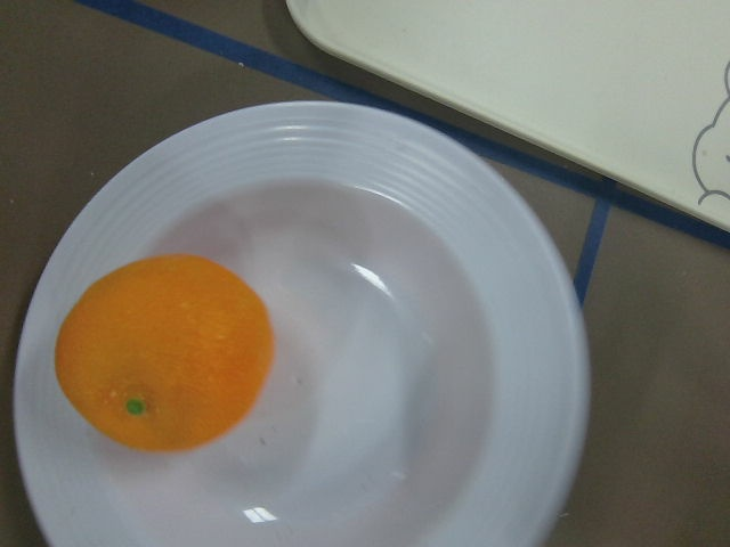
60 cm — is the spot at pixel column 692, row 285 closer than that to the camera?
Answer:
yes
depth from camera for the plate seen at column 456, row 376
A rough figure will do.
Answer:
approximately 26 cm
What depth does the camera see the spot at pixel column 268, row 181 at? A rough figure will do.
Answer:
approximately 23 cm
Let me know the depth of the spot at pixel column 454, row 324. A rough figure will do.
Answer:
approximately 26 cm
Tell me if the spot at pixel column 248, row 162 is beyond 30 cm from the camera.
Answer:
no
